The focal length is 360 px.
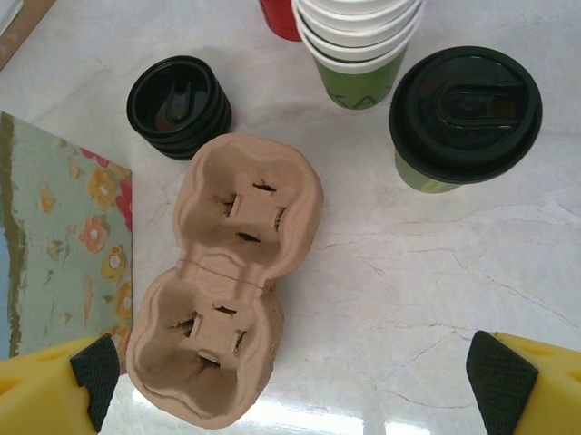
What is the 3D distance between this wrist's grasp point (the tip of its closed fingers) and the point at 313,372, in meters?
0.26

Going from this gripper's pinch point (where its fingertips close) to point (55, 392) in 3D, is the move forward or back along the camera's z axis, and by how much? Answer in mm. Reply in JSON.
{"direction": "back", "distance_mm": 23}

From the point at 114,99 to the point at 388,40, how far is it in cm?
32.2

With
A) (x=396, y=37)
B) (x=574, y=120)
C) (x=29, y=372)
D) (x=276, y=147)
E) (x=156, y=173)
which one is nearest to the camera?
(x=29, y=372)

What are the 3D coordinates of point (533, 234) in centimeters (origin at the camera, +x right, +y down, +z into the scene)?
(21.3, 1.3, 30.4)

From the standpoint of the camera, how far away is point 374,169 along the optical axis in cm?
33.8

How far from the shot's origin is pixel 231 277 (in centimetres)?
26.0

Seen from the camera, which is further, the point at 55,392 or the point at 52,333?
the point at 52,333

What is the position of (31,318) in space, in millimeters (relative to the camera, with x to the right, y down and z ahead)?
(-188, 74, 261)

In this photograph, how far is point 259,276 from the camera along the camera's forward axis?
0.842 feet

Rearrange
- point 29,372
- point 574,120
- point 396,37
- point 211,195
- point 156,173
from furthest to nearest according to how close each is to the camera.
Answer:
point 156,173, point 574,120, point 211,195, point 396,37, point 29,372

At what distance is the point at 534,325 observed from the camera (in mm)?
295

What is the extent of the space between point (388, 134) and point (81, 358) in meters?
0.32

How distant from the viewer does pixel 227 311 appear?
29.7 cm

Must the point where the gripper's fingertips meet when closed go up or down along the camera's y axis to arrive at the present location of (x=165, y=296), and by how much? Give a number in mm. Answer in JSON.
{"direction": "down", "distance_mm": 25}

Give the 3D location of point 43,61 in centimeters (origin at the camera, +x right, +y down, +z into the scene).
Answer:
(-30.0, -19.5, 43.6)

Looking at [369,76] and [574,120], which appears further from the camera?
[574,120]

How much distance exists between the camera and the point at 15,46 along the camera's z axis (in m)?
0.44

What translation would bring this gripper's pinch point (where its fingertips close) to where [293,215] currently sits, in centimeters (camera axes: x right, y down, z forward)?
(0.4, -3.8, 16.7)

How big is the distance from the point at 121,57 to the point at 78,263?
25.2 centimetres

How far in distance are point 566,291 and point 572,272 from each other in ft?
0.06

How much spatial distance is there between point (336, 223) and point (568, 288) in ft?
0.66

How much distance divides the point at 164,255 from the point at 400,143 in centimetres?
25.9

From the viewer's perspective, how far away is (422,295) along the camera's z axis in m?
0.32

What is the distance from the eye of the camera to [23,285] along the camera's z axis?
0.26m

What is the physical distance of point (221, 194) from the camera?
0.30m

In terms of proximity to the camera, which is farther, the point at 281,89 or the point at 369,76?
the point at 281,89
